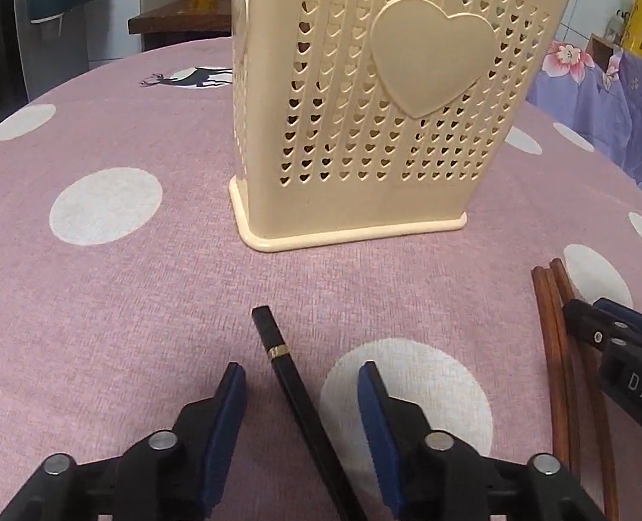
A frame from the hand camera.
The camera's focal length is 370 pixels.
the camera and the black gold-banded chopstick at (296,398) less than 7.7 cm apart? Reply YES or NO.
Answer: NO.
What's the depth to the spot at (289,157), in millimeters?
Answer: Estimated at 138 mm.
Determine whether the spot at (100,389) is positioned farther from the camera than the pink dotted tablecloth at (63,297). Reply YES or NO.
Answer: NO.
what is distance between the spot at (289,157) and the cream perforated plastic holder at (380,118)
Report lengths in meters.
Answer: 0.039 m
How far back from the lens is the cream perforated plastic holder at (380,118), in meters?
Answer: I'd say 0.137 m.
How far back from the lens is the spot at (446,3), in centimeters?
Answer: Close to 10.0 cm.
